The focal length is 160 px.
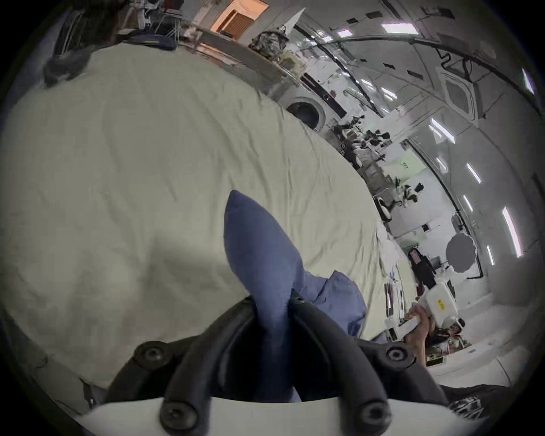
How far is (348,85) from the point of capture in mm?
5144

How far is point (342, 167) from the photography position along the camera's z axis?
36.01 inches

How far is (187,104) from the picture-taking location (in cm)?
29.1

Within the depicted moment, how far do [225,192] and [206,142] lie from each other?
0.121 meters

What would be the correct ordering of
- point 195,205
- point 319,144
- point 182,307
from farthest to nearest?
point 319,144 → point 195,205 → point 182,307

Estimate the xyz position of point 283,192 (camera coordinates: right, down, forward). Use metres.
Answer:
(0.025, -0.062, 0.386)

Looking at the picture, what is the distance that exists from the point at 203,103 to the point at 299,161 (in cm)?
35.4

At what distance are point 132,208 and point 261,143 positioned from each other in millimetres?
362

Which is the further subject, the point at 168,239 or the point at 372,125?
the point at 372,125

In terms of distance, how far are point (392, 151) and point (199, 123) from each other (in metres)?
7.829

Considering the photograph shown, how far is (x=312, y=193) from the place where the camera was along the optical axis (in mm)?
482

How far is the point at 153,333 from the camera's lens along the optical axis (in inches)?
4.69

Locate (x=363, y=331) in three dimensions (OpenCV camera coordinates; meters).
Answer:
(0.279, 0.348, 0.368)

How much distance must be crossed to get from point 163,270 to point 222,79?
2.453 ft

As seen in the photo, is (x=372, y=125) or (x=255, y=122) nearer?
(x=255, y=122)

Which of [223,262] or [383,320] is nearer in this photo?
[223,262]

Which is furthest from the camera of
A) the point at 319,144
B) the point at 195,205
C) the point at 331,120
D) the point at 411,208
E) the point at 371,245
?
the point at 411,208

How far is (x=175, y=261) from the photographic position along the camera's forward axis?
0.175m

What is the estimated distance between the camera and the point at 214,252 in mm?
217

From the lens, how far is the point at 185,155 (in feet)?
0.799

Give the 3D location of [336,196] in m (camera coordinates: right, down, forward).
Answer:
(0.252, -0.088, 0.605)

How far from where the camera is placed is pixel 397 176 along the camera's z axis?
3947 millimetres

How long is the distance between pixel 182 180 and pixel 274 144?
33.7cm
